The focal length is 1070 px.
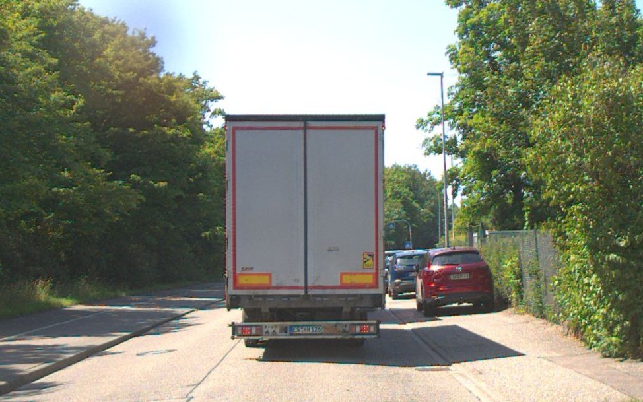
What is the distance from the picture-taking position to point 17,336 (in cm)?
2416

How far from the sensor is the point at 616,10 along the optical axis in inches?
708

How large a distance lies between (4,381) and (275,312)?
17.3 feet

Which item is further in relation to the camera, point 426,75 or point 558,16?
point 426,75

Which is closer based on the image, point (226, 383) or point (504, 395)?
point (504, 395)

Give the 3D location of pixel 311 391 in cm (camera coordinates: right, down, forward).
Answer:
(-11, 219, 1274)

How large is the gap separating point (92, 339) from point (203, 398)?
1185 cm

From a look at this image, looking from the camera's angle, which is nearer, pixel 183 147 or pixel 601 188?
pixel 601 188

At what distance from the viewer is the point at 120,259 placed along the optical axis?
178 feet

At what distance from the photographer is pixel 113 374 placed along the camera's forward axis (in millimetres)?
16278

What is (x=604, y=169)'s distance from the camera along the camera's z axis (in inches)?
595

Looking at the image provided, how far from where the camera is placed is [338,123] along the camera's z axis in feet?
54.8

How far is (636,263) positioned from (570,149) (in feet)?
5.74

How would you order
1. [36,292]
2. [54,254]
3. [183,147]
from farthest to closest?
[183,147], [54,254], [36,292]

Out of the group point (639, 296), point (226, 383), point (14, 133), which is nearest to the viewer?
point (226, 383)

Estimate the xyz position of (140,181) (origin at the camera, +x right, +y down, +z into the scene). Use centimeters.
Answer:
(-824, -85, 4891)

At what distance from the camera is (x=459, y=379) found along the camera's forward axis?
14.2 m

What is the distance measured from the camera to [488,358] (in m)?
16.5

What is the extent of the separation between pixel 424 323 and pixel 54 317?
476 inches

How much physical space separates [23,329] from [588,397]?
18.1 metres

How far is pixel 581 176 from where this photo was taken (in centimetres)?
1506

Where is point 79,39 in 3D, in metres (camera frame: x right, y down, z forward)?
(-10.17, -6.43, 45.41)

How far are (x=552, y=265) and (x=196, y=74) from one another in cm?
5115
